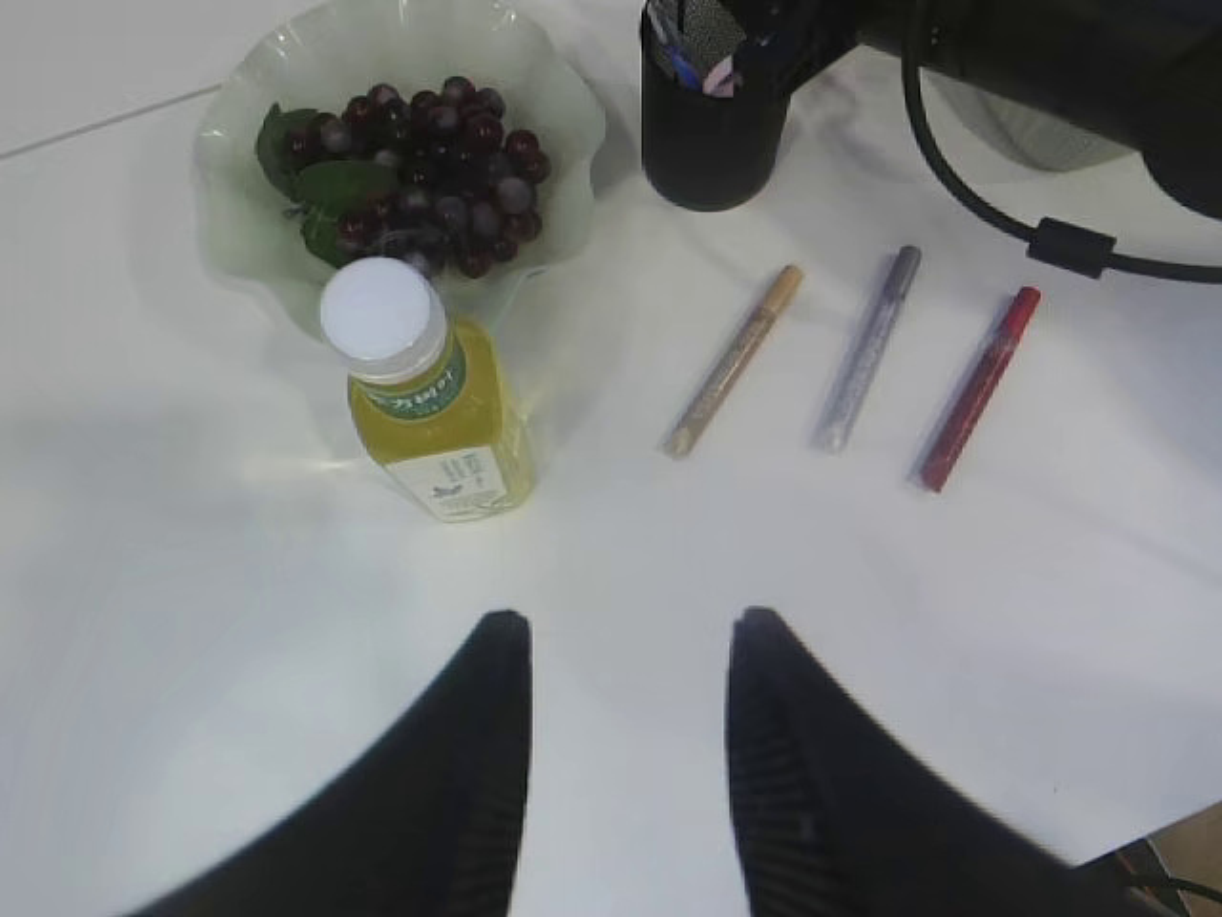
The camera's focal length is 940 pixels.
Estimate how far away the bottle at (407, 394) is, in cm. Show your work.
Real span: about 6.0 cm
Edge pixels: (353, 416), (495, 360)
Span in pixels = sqrt((495 - 353)^2 + (416 - 360)^2) = 153 px
Depth = focal length * real span / span in pixels = 940 * 6.0 / 153 = 36.9 cm
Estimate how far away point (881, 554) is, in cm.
48.7
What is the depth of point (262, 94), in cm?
51.7
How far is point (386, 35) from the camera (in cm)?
54.0
